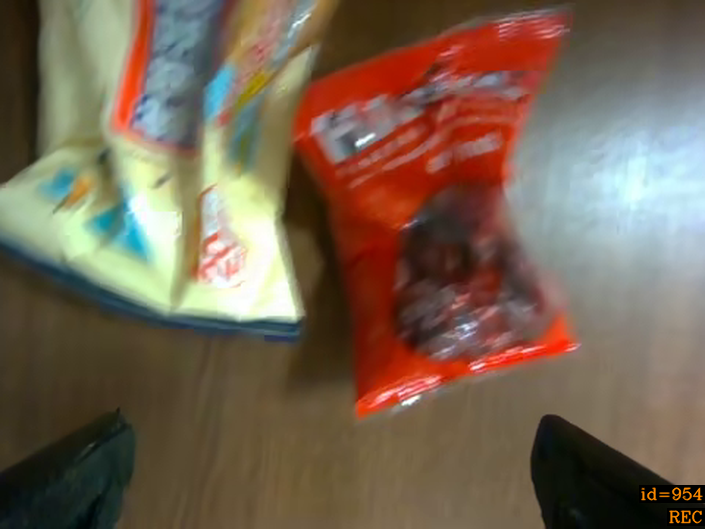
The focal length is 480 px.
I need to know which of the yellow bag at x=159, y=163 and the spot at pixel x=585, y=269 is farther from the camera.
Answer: spot at pixel x=585, y=269
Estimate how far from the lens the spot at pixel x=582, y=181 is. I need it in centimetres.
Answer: 23.7
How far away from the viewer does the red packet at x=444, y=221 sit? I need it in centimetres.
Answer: 18.5
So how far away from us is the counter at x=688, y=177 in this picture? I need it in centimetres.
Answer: 24.5
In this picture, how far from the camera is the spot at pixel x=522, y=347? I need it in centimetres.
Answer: 19.9
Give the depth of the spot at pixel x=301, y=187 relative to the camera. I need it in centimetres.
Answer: 21.6
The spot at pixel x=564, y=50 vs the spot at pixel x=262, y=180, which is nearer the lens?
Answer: spot at pixel x=262, y=180
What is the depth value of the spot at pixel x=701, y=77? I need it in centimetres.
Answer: 24.1
